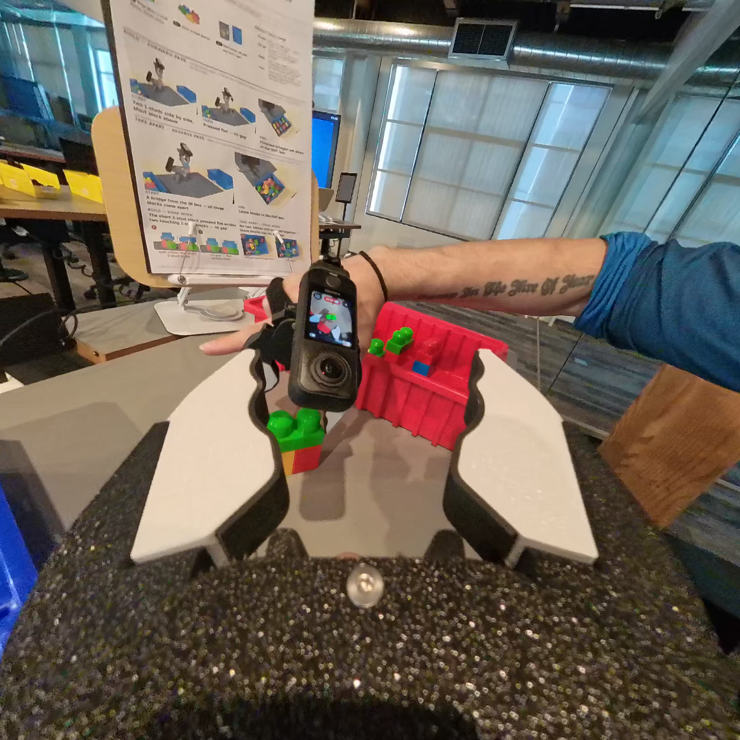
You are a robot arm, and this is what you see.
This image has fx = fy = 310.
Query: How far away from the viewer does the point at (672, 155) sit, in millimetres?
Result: 3582
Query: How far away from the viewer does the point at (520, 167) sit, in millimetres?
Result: 4458
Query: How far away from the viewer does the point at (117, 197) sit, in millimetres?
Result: 436
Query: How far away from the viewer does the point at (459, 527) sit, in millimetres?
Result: 72
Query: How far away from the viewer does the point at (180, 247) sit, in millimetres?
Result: 494
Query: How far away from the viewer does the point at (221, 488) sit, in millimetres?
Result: 68
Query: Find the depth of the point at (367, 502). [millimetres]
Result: 349
